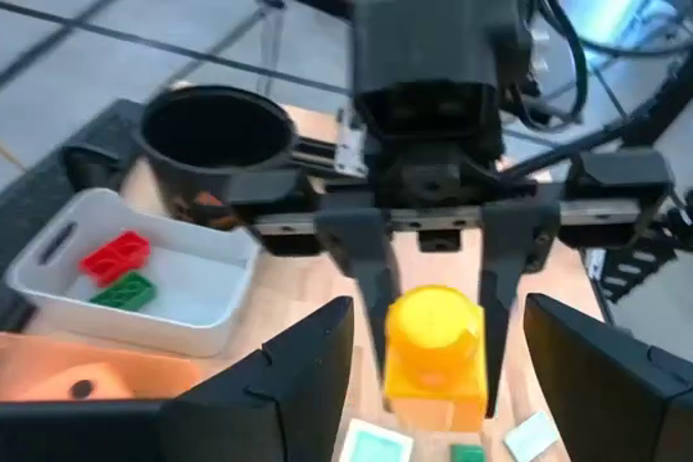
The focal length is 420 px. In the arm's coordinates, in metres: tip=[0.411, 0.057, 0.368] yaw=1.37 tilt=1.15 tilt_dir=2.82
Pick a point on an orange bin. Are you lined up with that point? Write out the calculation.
Orange bin: at (19, 367)
Spot straight below the gripper: (430, 319)
Error right in the picture ≈ -0.272 m
Error up in the picture ≈ 0.115 m (as if seen from straight overhead; perspective puts the point's pixel below the landing spot)
Picture right, in the arm's axes = (cos(yaw), sin(yaw)) = (cos(1.37), sin(1.37)) = (0.199, 0.980)
Picture up, in the arm's axes = (-sin(yaw), cos(yaw)) = (-0.980, 0.199)
Move = error right * picture right + error up * picture up = -0.272 * (0.199, 0.980) + 0.115 * (-0.980, 0.199) = (-0.167, -0.244) m
Goal = tip + move = (0.411, 0.057) + (-0.167, -0.244) = (0.244, -0.187) m
Distance to move = sqrt((-0.167)^2 + (-0.244)^2) = 0.296 m
Lined up (within 0.02 m)? 0.296 >= 0.02, so no
